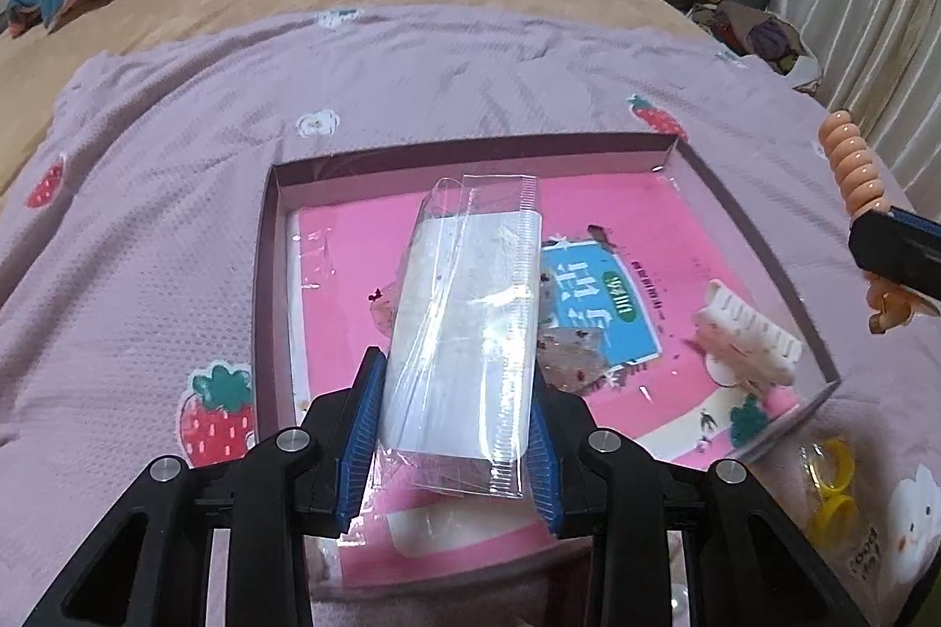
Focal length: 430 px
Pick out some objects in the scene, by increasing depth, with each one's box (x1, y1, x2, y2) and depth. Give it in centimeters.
- white plastic clip: [692, 279, 803, 388]; 18.8 cm
- pink box: [254, 134, 839, 594]; 25.5 cm

